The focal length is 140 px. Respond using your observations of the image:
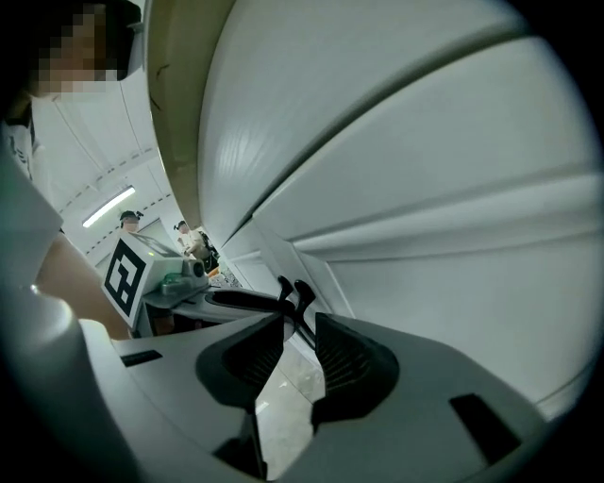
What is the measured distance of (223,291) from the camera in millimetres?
158

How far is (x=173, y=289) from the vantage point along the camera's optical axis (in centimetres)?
11.0

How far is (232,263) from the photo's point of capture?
1.077 ft

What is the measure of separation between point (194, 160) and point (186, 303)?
16.0cm

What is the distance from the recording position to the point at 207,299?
12.3cm

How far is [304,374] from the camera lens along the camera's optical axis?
52.9 cm

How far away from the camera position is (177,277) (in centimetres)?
12.9

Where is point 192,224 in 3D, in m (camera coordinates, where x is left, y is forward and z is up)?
(0.286, 0.325, 0.050)

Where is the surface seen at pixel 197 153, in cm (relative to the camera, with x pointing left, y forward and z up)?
(11.5, 12.4, 10.2)

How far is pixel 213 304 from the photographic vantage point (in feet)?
0.379

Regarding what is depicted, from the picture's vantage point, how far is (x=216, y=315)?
100 mm

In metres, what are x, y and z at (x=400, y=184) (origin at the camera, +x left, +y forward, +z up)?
(-0.032, 0.038, 0.019)

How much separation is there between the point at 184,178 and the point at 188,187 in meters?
0.028

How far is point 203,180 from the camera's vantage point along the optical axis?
15.7 cm

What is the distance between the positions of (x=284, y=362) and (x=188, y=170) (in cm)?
89.2
